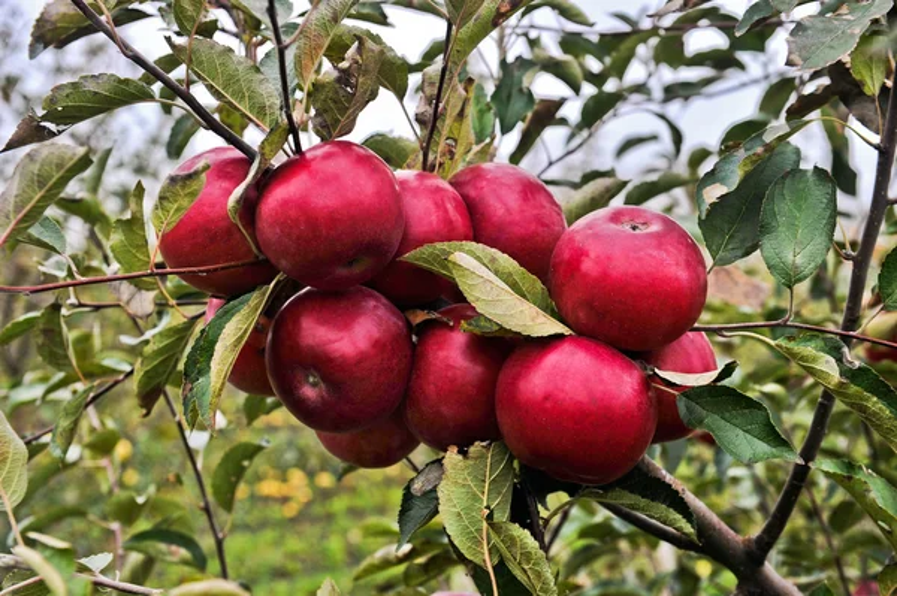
The 3D distance between the red apple at x=628, y=278 and the dark red apple at x=574, y=410 comes to three inches.
From the lens, the dark red apple at x=574, y=410 is about twenty-three inches away.
Taking depth into account, the green leaf at x=219, y=354 and the spot at pixel x=531, y=298 are six inches apart.
